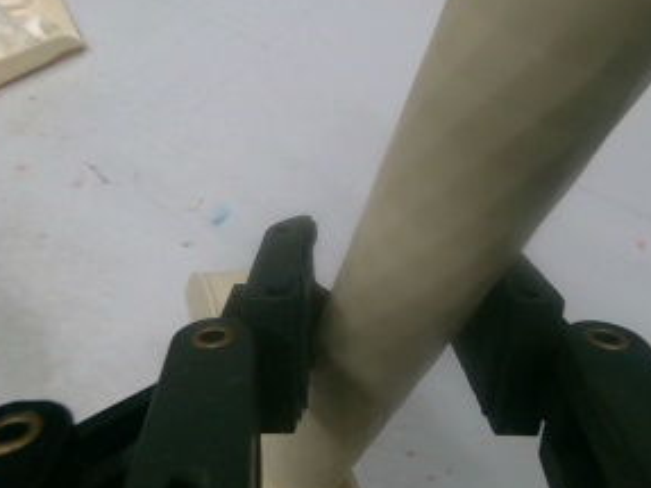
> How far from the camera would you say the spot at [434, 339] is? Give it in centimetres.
8.3
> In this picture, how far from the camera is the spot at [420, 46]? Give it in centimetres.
31.5
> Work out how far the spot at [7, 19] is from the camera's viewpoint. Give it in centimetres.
34.9
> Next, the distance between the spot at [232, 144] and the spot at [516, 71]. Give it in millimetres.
254
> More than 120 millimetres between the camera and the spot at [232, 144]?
Yes
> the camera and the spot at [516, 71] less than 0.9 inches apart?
No
